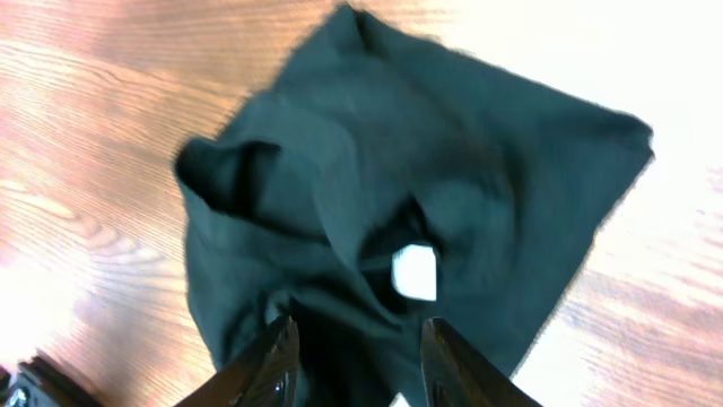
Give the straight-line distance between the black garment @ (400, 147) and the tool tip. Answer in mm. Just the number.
110

